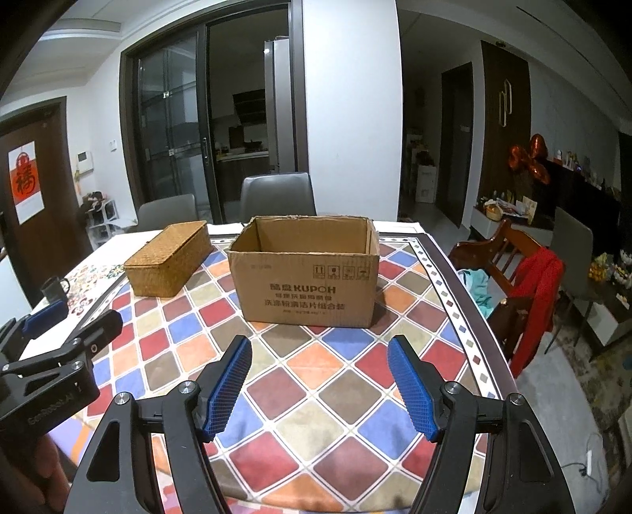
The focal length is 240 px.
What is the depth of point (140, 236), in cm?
88.2
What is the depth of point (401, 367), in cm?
9.6
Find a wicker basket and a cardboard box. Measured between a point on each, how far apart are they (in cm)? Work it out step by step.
Wicker basket: at (158, 270), depth ≈ 46.6 cm
Cardboard box: at (299, 270), depth ≈ 35.9 cm
Gap across the image ≈ 33.4 cm
Depth gap = 46.6 − 35.9 = 10.7 cm
Total distance = √(gap across the image² + depth gap²) = √(33.4² + 10.7²) = 35.1 cm
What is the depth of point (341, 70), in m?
1.086
